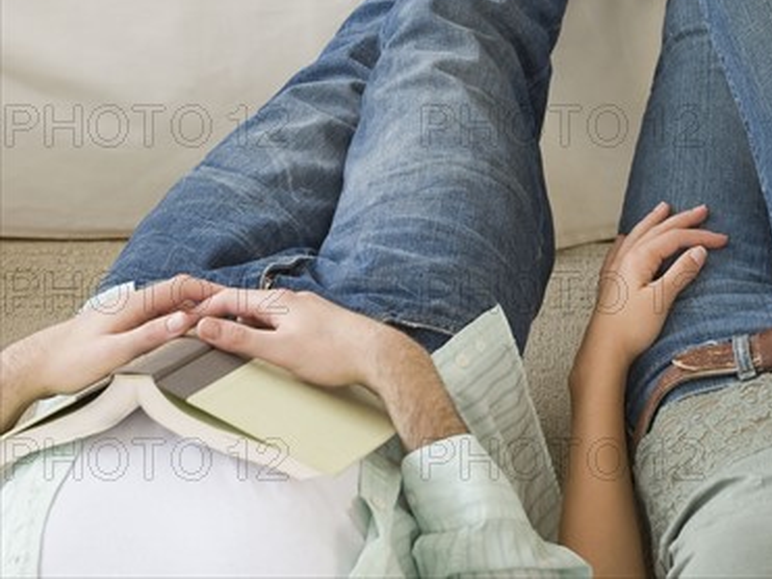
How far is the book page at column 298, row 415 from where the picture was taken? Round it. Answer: ~1.9 metres
